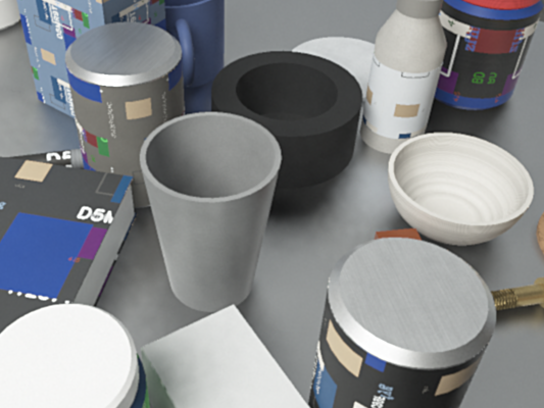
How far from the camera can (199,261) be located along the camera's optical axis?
1.229 ft

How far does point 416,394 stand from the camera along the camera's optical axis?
268 mm

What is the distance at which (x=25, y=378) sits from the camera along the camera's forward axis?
252 mm

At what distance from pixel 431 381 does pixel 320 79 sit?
1.034 feet

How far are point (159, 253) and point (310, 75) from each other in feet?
0.628

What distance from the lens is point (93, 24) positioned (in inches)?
18.30

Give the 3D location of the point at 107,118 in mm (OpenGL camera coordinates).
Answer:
(-102, 53, -417)

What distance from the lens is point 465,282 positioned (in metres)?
0.282

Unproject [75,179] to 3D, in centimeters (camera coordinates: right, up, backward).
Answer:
(-13.0, 1.7, -44.3)

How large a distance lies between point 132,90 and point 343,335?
8.36 inches

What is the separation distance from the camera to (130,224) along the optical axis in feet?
1.517

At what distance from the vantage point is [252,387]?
0.324 meters

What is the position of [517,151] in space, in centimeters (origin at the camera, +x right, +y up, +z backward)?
(19.0, 4.1, -54.4)

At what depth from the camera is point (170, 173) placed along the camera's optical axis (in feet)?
1.303

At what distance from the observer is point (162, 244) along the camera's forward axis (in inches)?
15.22
